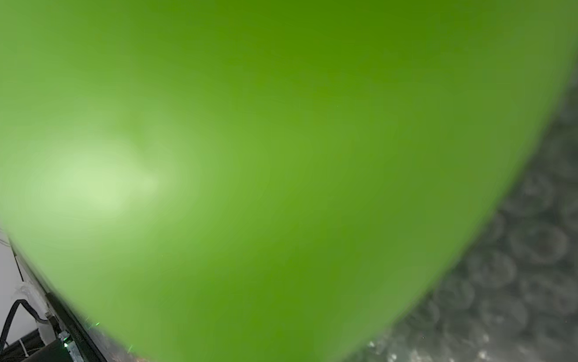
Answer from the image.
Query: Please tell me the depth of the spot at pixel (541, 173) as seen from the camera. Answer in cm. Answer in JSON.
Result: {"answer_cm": 7}
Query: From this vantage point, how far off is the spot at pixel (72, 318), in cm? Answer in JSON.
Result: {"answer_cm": 37}
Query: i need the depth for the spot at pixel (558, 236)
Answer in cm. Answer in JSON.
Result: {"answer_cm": 7}
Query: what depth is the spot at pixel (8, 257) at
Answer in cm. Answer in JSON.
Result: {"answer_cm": 53}
